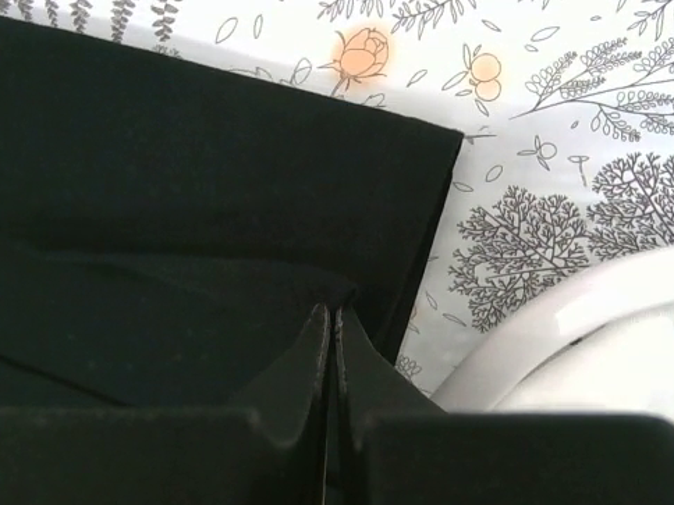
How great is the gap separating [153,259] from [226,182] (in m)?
0.049

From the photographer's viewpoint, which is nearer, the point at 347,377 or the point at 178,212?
the point at 347,377

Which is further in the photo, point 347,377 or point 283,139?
point 283,139

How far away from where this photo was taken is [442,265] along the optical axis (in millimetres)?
214

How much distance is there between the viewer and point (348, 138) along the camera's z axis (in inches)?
7.99

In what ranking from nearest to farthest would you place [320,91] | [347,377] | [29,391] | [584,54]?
[347,377], [584,54], [320,91], [29,391]

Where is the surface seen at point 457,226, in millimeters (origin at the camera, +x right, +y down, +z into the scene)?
(46, -10, 209)

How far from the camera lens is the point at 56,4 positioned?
8.96 inches

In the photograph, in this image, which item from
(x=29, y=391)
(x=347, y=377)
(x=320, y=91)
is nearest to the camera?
(x=347, y=377)

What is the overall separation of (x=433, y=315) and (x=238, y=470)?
0.625 ft

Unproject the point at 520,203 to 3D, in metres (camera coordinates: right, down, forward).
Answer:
(0.067, -0.018, 0.200)

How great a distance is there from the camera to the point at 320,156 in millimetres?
206

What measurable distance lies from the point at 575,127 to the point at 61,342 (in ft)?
0.805

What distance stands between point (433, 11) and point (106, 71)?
134 millimetres

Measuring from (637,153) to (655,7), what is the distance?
4.7 cm

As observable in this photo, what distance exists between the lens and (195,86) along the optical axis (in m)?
0.216

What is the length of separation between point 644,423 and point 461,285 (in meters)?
0.183

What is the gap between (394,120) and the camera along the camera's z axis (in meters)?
0.201

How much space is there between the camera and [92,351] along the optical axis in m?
0.259

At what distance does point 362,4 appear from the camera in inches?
7.72

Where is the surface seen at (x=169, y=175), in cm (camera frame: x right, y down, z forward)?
(-6.9, -3.1, 22.4)

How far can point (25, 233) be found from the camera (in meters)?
0.251

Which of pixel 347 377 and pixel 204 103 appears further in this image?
pixel 204 103
